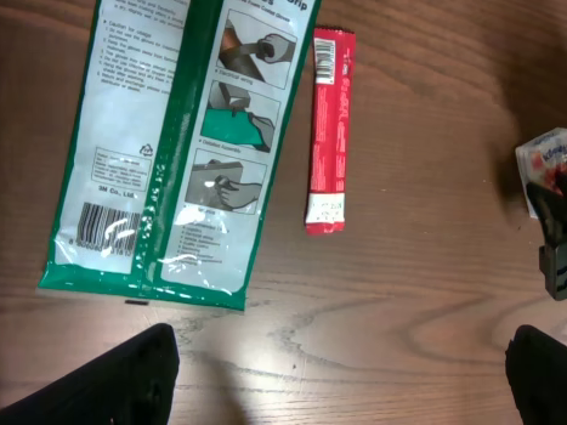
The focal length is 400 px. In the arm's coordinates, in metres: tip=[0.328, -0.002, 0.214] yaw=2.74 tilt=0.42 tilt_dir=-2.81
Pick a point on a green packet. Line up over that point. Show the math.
Green packet: at (194, 64)
Spot straight below the gripper: (248, 204)
Gap right in the image ≈ -0.032 m
Gap up in the image ≈ 0.096 m
Image right, in the arm's axes = (cos(yaw), sin(yaw)) = (cos(2.74), sin(2.74)) = (-0.920, 0.391)
Image up, in the arm's axes = (-sin(yaw), cos(yaw)) = (-0.391, -0.920)
Move = gap right × image right + gap up × image up = -0.032 × (-0.920, 0.391) + 0.096 × (-0.391, -0.920) = (-0.008, -0.101) m
New position = tip + move = (0.328, -0.002) + (-0.008, -0.101) = (0.320, -0.103) m
Length of the move = √((-0.008)² + (-0.101)²) = 0.101 m
Lined up before moving (within 0.02 m)? 0.101 ≥ 0.02, so no
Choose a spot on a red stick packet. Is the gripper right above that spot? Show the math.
Red stick packet: at (334, 40)
Spot straight below the gripper: (248, 204)
Gap right in the image ≈ 0.067 m
Gap up in the image ≈ 0.121 m
Image right, in the arm's axes = (cos(yaw), sin(yaw)) = (cos(2.74), sin(2.74)) = (-0.920, 0.391)
Image up, in the arm's axes = (-sin(yaw), cos(yaw)) = (-0.391, -0.920)
Move = gap right × image right + gap up × image up = 0.067 × (-0.920, 0.391) + 0.121 × (-0.391, -0.920) = (-0.109, -0.085) m
New position = tip + move = (0.328, -0.002) + (-0.109, -0.085) = (0.219, -0.087) m
Length of the move = √((-0.109)² + (-0.085)²) = 0.138 m
Lined up (within 0.02 m)? 0.138 ≥ 0.02, so no
